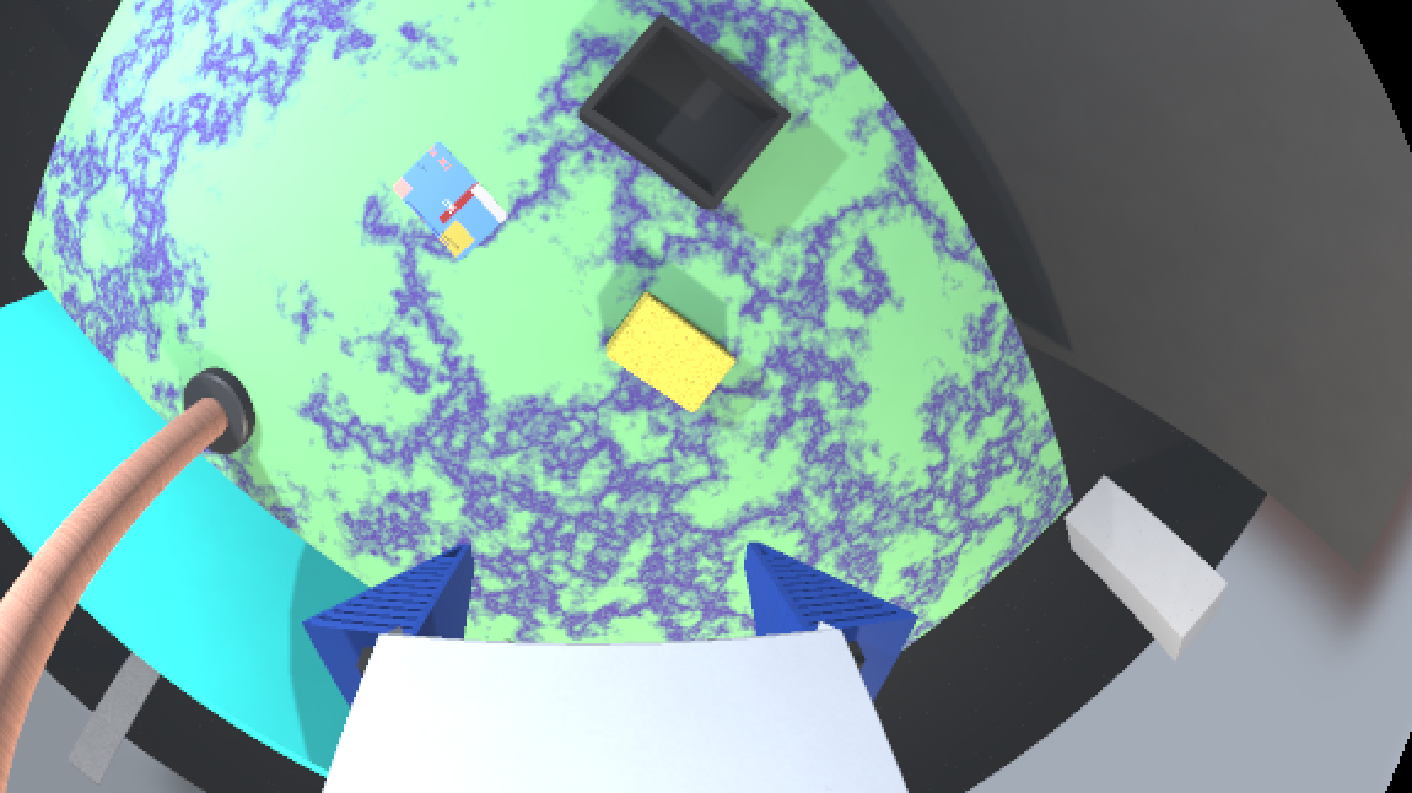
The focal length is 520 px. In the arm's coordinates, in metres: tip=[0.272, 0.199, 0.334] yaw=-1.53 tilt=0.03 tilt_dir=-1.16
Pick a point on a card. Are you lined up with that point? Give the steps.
Card: at (450, 200)
Where the gripper would land: (596, 304)
Error right in the image ~ -0.114 m
Error up in the image ~ 0.091 m
Image right, in the arm's axes = (cos(yaw), sin(yaw)) = (cos(-1.53), sin(-1.53)) = (0.041, -0.999)
Image up, in the arm's axes = (-sin(yaw), cos(yaw)) = (0.999, 0.041)
Move = error right * image right + error up * image up = -0.114 * (0.041, -0.999) + 0.091 * (0.999, 0.041) = (0.086, 0.118) m
Target = tip + move = (0.272, 0.199) + (0.086, 0.118) = (0.358, 0.317) m
Length of the move = sqrt(0.086**2 + 0.118**2) = 0.146 m
Lined up (within 0.02 m)? 0.146 >= 0.02, so no
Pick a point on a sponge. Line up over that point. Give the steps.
Sponge: at (669, 352)
Where the gripper would land: (596, 304)
Error right in the image ~ 0.056 m
Error up in the image ~ -0.032 m
Image right, in the arm's axes = (cos(yaw), sin(yaw)) = (cos(-1.53), sin(-1.53)) = (0.041, -0.999)
Image up, in the arm's axes = (-sin(yaw), cos(yaw)) = (0.999, 0.041)
Move = error right * image right + error up * image up = 0.056 * (0.041, -0.999) + (-0.032) * (0.999, 0.041) = (-0.030, -0.057) m
Target = tip + move = (0.272, 0.199) + (-0.030, -0.057) = (0.242, 0.142) m
Length of the move = sqrt((-0.030)**2 + (-0.057)**2) = 0.064 m
Lined up already (within 0.02 m)? 0.064 >= 0.02, so no
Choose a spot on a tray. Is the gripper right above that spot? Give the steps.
Tray: at (683, 114)
Where the gripper would land: (596, 304)
Error right in the image ~ 0.066 m
Error up in the image ~ 0.155 m
Image right, in the arm's axes = (cos(yaw), sin(yaw)) = (cos(-1.53), sin(-1.53)) = (0.041, -0.999)
Image up, in the arm's axes = (-sin(yaw), cos(yaw)) = (0.999, 0.041)
Move = error right * image right + error up * image up = 0.066 * (0.041, -0.999) + 0.155 * (0.999, 0.041) = (0.158, -0.060) m
Target = tip + move = (0.272, 0.199) + (0.158, -0.060) = (0.430, 0.139) m
Length of the move = sqrt(0.158**2 + (-0.060)**2) = 0.169 m
Lined up (within 0.02 m)? 0.169 >= 0.02, so no
